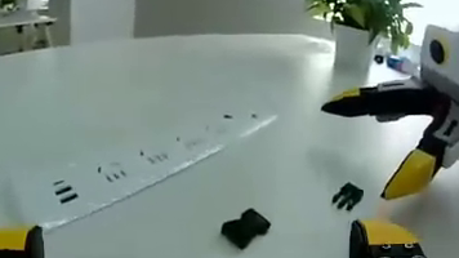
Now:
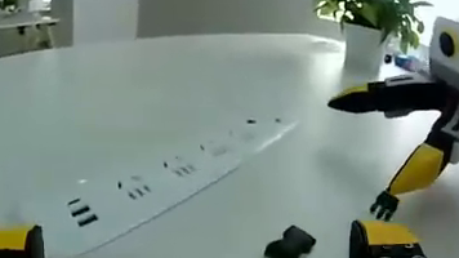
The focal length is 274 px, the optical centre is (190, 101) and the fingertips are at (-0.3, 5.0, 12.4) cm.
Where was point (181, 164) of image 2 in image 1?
[156, 153]
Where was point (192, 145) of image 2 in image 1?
[169, 136]
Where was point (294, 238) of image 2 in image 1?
[251, 220]
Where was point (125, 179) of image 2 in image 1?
[105, 165]
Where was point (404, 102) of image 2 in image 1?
[395, 107]
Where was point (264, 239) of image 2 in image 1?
[223, 220]
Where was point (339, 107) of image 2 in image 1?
[332, 111]
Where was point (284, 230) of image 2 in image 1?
[242, 211]
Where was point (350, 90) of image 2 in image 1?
[342, 95]
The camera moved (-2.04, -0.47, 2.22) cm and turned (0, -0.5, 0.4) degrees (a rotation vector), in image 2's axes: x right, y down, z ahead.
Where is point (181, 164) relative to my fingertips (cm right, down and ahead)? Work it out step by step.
Match in image 1: (156, 153)
Lens distortion: small
Corrected for the turn = (156, 153) rotated by (0, 0.5, -0.4) degrees = (159, 153)
Parallax in x = 159 - 181 = -22 px
Pixels from centre = 159 - 190 = -31 px
Depth = (focal length * move right - pixels from centre * move ahead) / parallax = (274 * (-2.04) - (-31) * 2.22) / (-22) = (-558.96 - (-68.82)) / (-22) = -490.14 / (-22) = 22.3 cm
Right of the camera = (x - centre x) * depth / focal length = (181 - 190) * 22.3 / 274 = -0.7 cm
Down from the camera = (y - centre y) * depth / focal length = (164 - 101) * 22.3 / 274 = 5.1 cm
From the fingertips = (right, down, depth) - fingertips = (-0.7, 5.1, 22.3) - (-0.3, 5.0, 12.4) = (-0.4, 0.1, 9.9) cm
Between the fingers? no
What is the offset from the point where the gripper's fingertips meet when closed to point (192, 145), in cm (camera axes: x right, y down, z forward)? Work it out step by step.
Match in image 1: (169, 136)
Lens distortion: small
Corrected for the turn = (169, 136) rotated by (0, 0.5, -0.4) degrees = (172, 136)
Parallax in x = 172 - 192 = -20 px
Pixels from centre = 172 - 190 = -18 px
Depth = (focal length * move right - pixels from centre * move ahead) / parallax = (274 * (-2.04) - (-18) * 2.22) / (-20) = (-558.96 - (-39.96)) / (-20) = -519 / (-20) = 25.9 cm
Right of the camera = (x - centre x) * depth / focal length = (192 - 190) * 25.9 / 274 = 0.2 cm
Down from the camera = (y - centre y) * depth / focal length = (145 - 101) * 25.9 / 274 = 4.2 cm
From the fingertips = (right, down, depth) - fingertips = (0.2, 4.2, 25.9) - (-0.3, 5.0, 12.4) = (0.5, -0.8, 13.5) cm
Between the fingers? no
